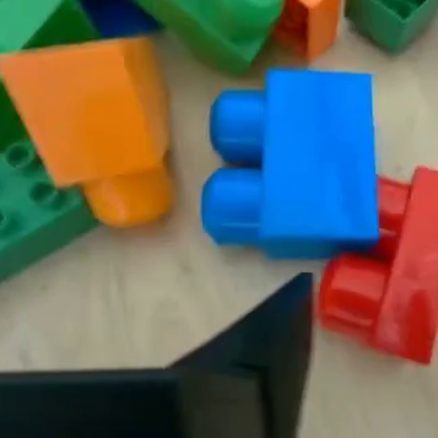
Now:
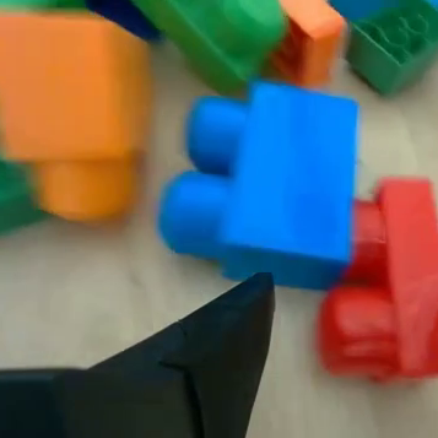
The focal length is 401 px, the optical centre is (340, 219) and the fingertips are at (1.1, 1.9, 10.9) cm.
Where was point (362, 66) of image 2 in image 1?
[366, 25]
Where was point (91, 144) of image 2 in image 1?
[129, 160]
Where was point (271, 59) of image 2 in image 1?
[274, 34]
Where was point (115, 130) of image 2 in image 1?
[148, 143]
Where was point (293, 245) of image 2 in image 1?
[325, 232]
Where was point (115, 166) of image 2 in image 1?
[154, 173]
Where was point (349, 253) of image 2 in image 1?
[377, 233]
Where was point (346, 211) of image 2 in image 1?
[372, 194]
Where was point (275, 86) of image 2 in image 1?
[287, 71]
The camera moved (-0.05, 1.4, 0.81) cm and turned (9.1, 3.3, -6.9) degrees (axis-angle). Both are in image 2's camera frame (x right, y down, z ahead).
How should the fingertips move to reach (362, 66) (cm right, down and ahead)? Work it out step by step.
In image 1: (366, 25)
Lens distortion: small
With the camera's turn undone = (366, 25) rotated by (-9.1, -3.3, 6.9) degrees = (360, 102)
Parallax in y = 102 - 66 = 36 px
Pixels from centre = 102 - 219 = -117 px
Depth = (focal length × move down - pixels from centre × move ahead) / parallax = (401 × 1.4 - (-117) × 0.81) / 36 = (561.4 - (-94.77)) / 36 = 656.17 / 36 = 18.2 cm
Right of the camera = (x - centre x) × depth / focal length = (362 - 340) × 18.2 / 401 = 1.0 cm
Down from the camera = (y - centre y) × depth / focal length = (66 - 219) × 18.2 / 401 = -6.9 cm
Offset = (right, down, depth) - fingertips = (1.0, -6.9, 18.2) - (1.1, 1.9, 10.9) = (-0.1, -8.8, 7.3) cm
Would closing now pinch that exact spot? no
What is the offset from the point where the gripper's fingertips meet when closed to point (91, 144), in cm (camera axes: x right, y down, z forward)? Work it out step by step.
In image 1: (129, 160)
Lens distortion: small
With the camera's turn undone = (129, 160) rotated by (-9.1, -3.3, 6.9) degrees = (107, 196)
Parallax in y = 196 - 144 = 52 px
Pixels from centre = 196 - 219 = -23 px
Depth = (focal length × move down - pixels from centre × move ahead) / parallax = (401 × 1.4 - (-23) × 0.81) / 52 = (561.4 - (-18.63)) / 52 = 580.03 / 52 = 11.2 cm
Right of the camera = (x - centre x) × depth / focal length = (91 - 340) × 11.2 / 401 = -7.0 cm
Down from the camera = (y - centre y) × depth / focal length = (144 - 219) × 11.2 / 401 = -2.1 cm
Offset = (right, down, depth) - fingertips = (-7.0, -2.1, 11.2) - (1.1, 1.9, 10.9) = (-8.1, -4.0, 0.3) cm
Would closing now pinch that exact spot? no
